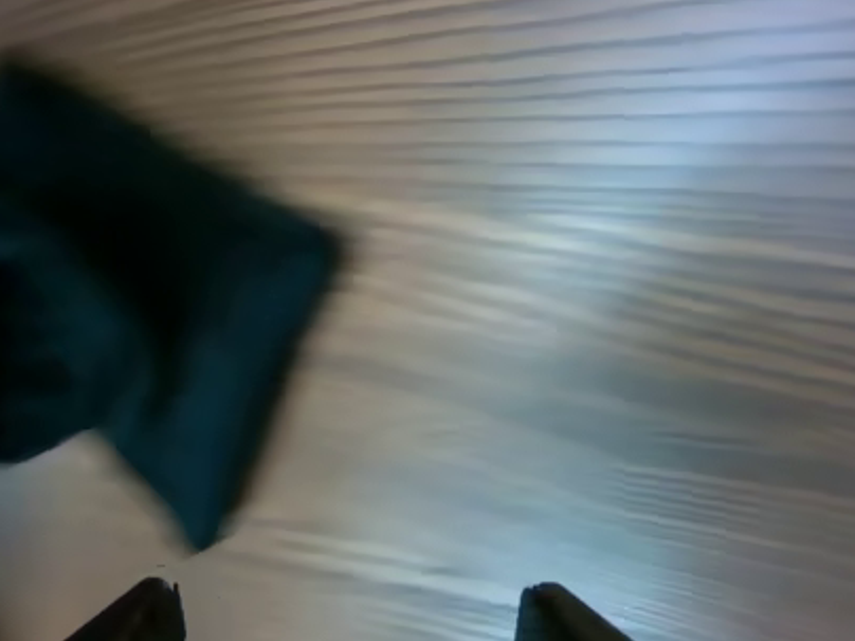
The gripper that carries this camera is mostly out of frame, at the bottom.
Query: Hey, is the black fabric at (73, 288) within 10 inches of your fingertips right now? Reply YES or NO.
Result: NO.
